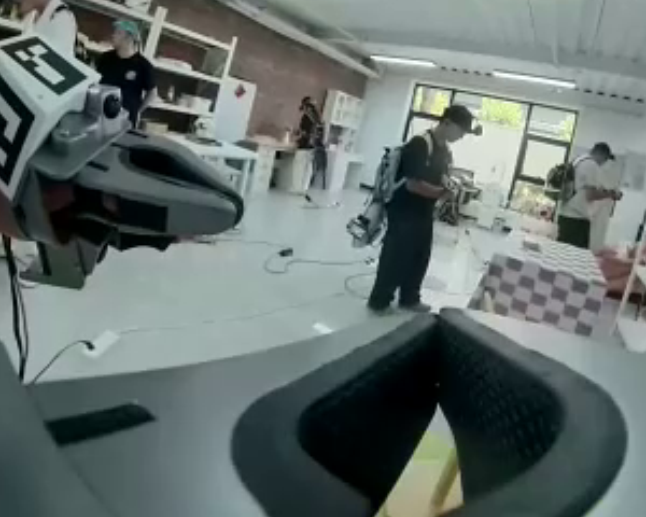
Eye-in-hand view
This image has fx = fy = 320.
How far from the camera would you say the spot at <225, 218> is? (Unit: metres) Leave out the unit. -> 0.23
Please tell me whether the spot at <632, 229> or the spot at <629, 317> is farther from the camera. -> spot at <632, 229>
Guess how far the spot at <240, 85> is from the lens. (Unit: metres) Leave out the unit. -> 3.83
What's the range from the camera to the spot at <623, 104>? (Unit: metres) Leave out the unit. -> 3.00
